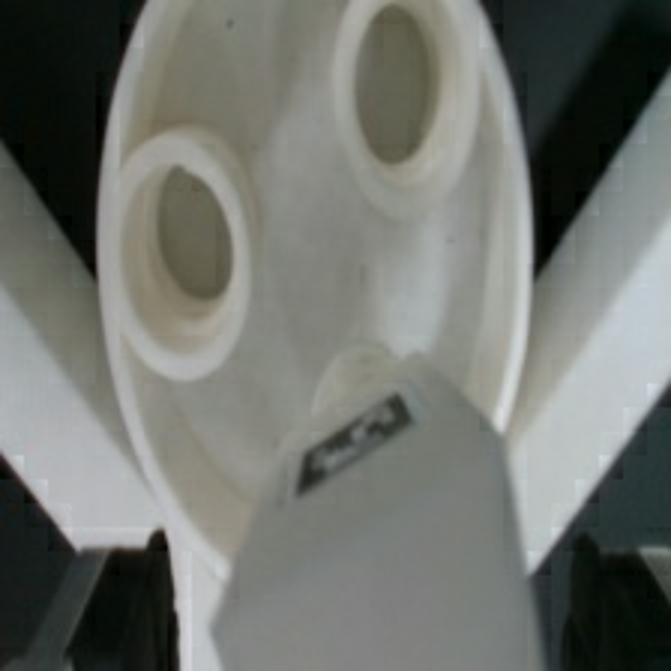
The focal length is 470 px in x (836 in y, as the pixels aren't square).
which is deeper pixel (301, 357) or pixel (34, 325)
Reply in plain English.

It's pixel (301, 357).

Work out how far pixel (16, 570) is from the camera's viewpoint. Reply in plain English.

Approximately 0.151 m.

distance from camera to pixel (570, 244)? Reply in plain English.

The camera is 0.138 m from pixel (570, 244).

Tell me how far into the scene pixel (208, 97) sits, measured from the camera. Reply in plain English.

It's 0.121 m away.

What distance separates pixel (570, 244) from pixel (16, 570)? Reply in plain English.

Estimated: 0.181 m.

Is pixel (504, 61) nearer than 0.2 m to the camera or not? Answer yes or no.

yes

